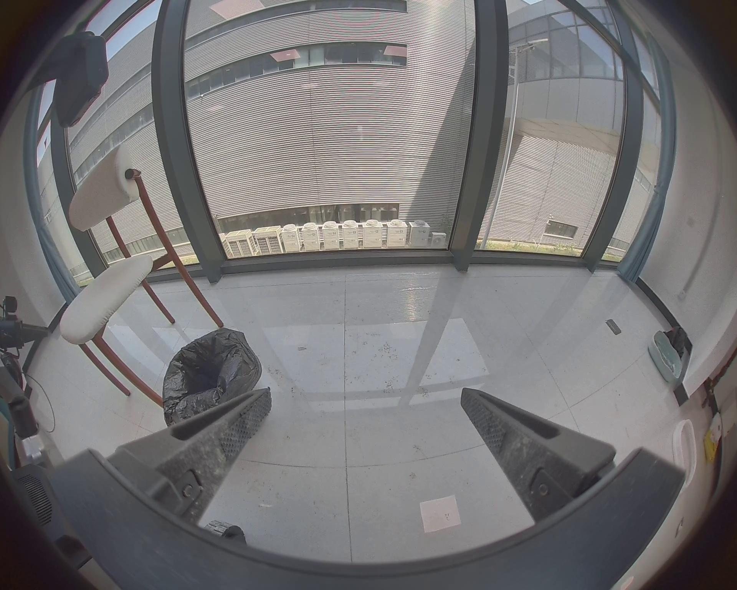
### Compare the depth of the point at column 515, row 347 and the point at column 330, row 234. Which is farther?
the point at column 330, row 234

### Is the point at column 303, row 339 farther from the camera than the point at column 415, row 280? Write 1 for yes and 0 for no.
0

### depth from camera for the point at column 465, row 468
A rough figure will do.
404 millimeters

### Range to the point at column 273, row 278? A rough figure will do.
1047 millimeters

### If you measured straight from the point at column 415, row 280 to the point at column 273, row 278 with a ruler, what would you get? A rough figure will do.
781 millimeters

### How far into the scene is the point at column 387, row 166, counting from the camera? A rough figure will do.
870 millimeters

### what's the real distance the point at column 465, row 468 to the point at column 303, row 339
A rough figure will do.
692 millimeters

